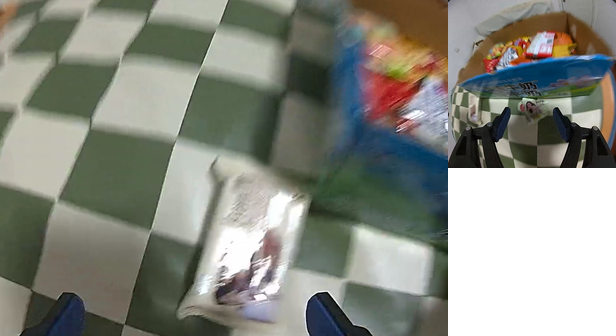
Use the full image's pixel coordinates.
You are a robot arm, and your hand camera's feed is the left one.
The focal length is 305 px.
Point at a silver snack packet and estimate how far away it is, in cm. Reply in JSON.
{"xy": [249, 255], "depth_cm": 20.9}
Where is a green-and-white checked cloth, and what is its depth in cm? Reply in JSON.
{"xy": [103, 151], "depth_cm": 24.0}
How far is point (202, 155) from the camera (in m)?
0.24
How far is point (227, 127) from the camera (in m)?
0.24
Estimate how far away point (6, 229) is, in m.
0.22
